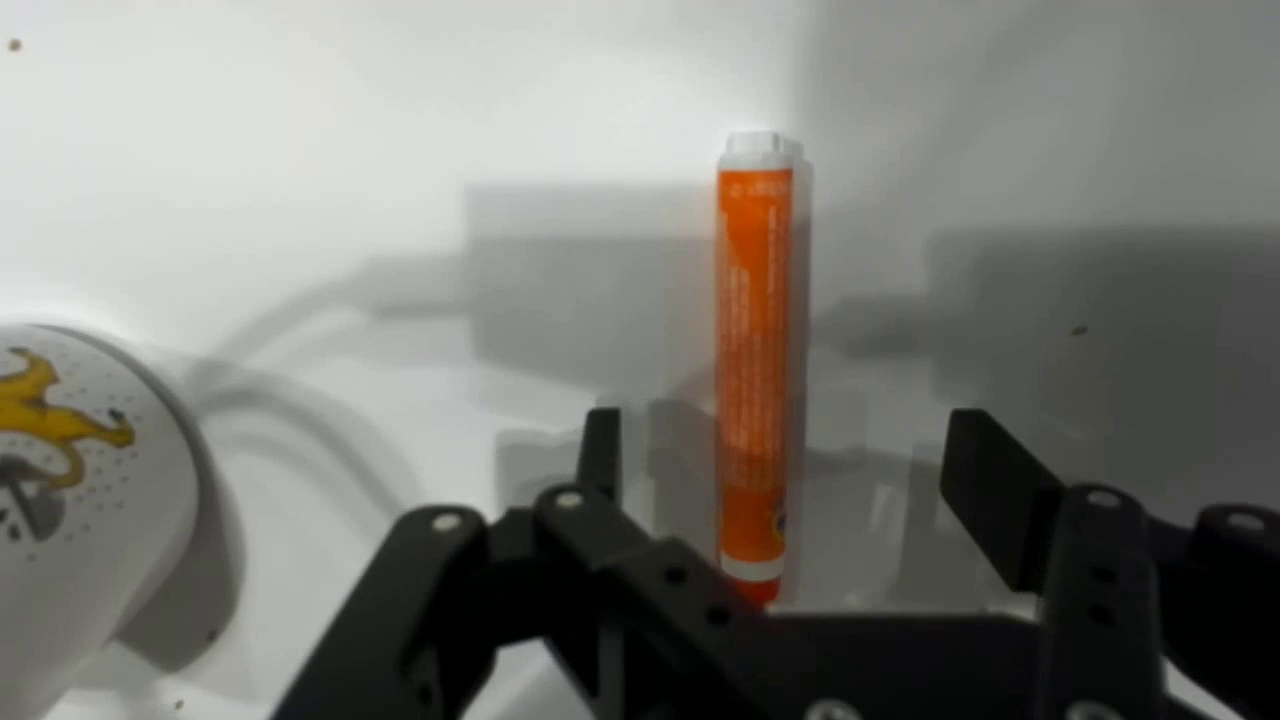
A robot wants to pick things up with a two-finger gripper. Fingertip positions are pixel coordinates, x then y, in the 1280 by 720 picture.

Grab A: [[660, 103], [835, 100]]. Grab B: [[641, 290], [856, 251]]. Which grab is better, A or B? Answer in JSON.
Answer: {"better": "B", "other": "slips"}

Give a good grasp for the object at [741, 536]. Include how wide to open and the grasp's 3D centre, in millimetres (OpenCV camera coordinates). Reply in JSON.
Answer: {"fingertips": [[668, 376], [826, 371]], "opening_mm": 37, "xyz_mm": [24, 2, 175]}

